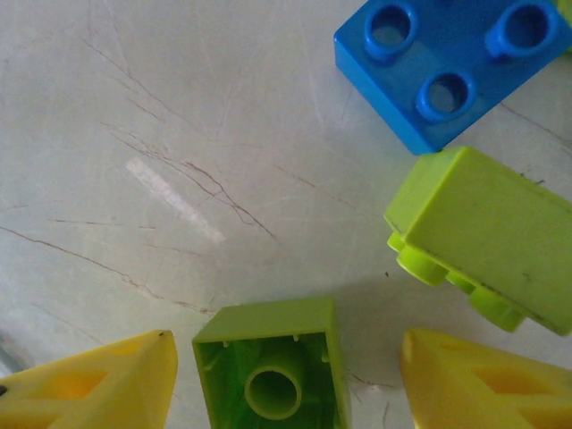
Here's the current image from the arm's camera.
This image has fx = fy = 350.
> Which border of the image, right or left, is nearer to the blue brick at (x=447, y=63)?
right
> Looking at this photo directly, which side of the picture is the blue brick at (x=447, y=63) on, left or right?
right
